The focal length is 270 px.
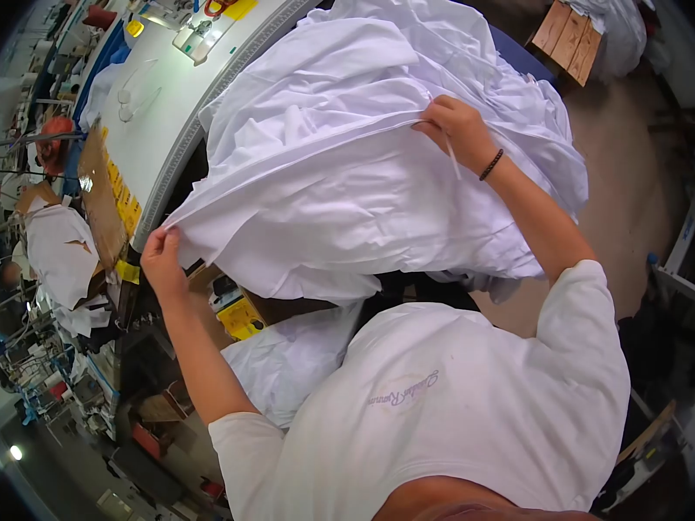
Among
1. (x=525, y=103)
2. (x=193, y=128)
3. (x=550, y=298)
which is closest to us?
(x=550, y=298)

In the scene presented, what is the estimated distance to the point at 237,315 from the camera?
33.47 inches

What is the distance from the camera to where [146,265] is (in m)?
0.286

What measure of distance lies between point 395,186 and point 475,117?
14.7 cm

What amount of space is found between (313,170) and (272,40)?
354 mm

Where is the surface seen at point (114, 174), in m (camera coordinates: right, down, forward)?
(-0.683, -0.249, 0.526)

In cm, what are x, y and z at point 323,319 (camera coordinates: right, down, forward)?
(-8.0, 19.7, 87.0)

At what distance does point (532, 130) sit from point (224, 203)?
0.469 m

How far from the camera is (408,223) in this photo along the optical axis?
14.82 inches

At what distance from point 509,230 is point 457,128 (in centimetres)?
23.4

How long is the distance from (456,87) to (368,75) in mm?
143

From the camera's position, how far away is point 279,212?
34.5 centimetres

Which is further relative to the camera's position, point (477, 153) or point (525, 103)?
point (525, 103)

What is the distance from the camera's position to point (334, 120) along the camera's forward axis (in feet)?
1.179

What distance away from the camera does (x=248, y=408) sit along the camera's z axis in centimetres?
32.8

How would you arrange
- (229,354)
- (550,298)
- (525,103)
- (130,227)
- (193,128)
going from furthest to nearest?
(229,354) > (130,227) > (193,128) > (525,103) > (550,298)

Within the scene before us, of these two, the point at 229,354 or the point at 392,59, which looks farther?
the point at 229,354

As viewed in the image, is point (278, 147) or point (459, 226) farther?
point (459, 226)

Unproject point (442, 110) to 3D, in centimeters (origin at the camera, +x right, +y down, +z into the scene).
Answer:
(10.9, -17.2, 25.8)

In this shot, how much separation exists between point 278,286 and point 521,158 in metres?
0.470

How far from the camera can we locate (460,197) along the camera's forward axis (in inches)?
14.23

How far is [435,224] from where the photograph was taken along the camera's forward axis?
0.372m

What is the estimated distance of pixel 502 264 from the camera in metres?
0.417
